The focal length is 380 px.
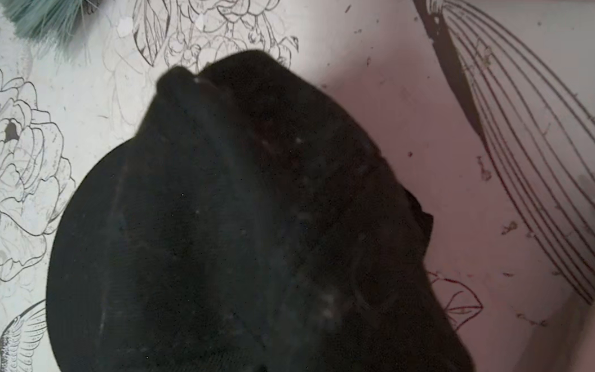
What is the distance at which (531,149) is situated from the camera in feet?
0.487

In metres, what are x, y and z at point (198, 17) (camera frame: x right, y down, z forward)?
(-0.053, -0.081, 0.204)

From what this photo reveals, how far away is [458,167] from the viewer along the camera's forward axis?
0.514ft

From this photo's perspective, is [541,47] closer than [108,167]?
Yes

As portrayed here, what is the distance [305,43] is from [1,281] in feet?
0.846

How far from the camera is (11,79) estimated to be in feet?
0.844

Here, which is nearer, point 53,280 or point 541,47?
point 541,47

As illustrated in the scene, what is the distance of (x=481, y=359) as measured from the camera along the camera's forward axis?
149 millimetres

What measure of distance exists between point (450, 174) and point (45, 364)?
268mm

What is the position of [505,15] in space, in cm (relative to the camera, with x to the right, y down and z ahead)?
(7.9, -6.0, 15.4)

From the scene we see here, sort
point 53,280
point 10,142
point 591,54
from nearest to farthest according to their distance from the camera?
point 591,54
point 53,280
point 10,142

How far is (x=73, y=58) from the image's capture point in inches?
9.29

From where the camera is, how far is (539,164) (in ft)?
0.483

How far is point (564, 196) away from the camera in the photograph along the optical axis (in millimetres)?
144

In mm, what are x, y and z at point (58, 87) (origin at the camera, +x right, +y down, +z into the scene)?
(-152, -57, 240)

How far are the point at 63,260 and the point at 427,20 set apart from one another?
0.235m

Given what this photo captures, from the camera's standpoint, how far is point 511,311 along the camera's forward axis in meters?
0.147

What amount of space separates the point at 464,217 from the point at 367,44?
0.262ft

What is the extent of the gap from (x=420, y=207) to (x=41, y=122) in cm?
23.8

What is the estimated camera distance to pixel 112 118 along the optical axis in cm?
22.2

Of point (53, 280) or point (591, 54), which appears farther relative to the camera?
point (53, 280)

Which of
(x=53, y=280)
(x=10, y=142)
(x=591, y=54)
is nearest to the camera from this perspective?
(x=591, y=54)

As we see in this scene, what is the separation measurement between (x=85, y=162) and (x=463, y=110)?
210mm
